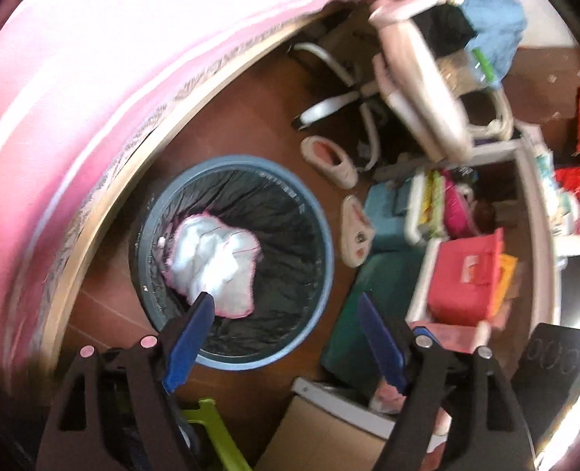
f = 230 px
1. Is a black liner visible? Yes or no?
yes
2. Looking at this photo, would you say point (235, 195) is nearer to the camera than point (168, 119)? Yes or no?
no
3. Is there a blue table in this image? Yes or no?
no
